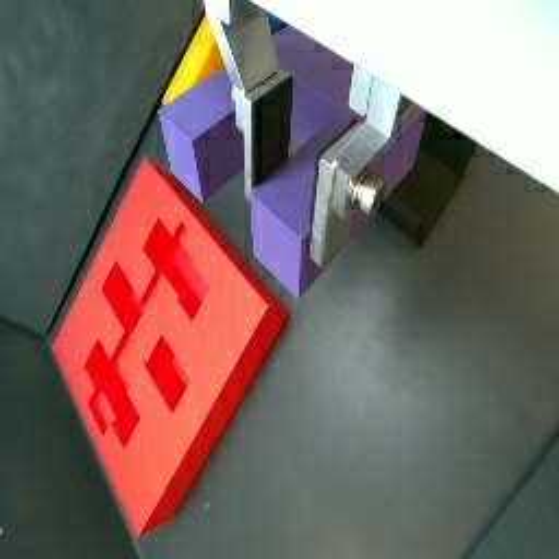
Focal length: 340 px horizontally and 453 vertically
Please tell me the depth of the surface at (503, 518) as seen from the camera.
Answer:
258 mm
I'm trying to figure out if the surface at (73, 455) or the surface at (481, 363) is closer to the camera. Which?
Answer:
the surface at (481, 363)
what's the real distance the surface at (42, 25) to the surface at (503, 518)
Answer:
642 mm
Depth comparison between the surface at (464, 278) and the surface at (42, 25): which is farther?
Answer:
the surface at (42, 25)
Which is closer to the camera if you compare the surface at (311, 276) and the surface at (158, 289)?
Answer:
the surface at (311, 276)
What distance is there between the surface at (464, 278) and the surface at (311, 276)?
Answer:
204 mm
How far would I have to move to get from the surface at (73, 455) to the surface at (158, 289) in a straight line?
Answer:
220 mm
